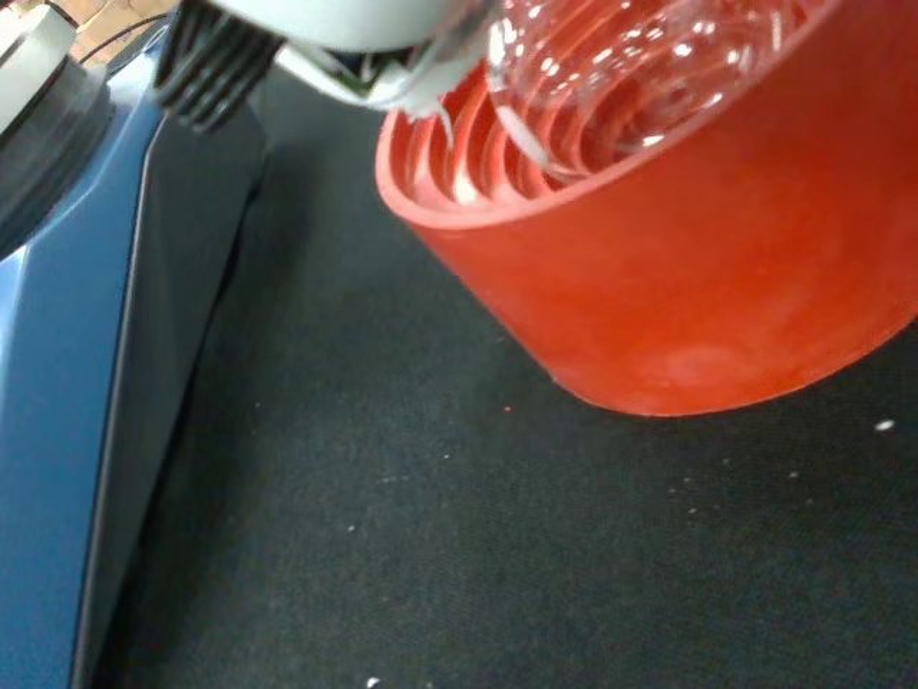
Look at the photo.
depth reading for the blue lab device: 247 mm
